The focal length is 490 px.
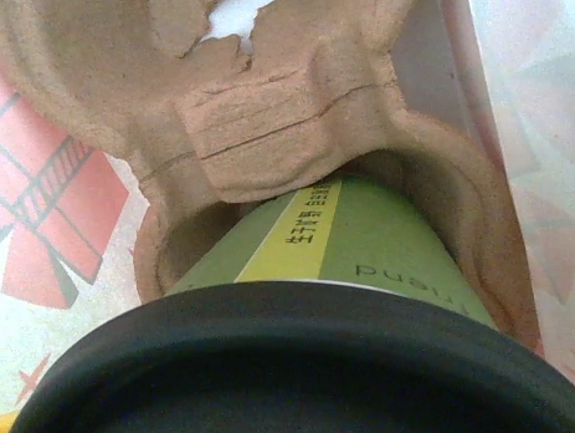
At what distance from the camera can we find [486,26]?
13.9 centimetres

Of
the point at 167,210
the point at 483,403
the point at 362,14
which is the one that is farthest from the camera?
the point at 167,210

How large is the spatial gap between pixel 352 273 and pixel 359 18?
0.281 ft

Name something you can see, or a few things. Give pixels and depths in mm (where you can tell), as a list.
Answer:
- black-lidded green cup (376,253)
- pulp carrier (271,79): 140 mm

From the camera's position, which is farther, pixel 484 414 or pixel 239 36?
pixel 239 36

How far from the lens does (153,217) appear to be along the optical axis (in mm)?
158

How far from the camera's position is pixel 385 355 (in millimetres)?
57

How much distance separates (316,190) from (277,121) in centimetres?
2.4

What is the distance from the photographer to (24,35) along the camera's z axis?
15.1cm

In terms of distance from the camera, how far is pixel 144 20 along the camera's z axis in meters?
0.171

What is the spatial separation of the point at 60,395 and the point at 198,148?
9.5 cm

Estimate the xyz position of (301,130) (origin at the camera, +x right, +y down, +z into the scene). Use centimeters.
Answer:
(0.4, -2.5, 14.2)

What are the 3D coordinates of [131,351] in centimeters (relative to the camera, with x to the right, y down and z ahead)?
(-2.0, 1.7, 6.0)

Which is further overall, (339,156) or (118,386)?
(339,156)

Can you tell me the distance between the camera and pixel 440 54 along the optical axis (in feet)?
0.491

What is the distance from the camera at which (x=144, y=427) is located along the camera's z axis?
0.194 ft

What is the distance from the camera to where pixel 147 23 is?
17.1 centimetres

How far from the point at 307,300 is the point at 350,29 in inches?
3.84
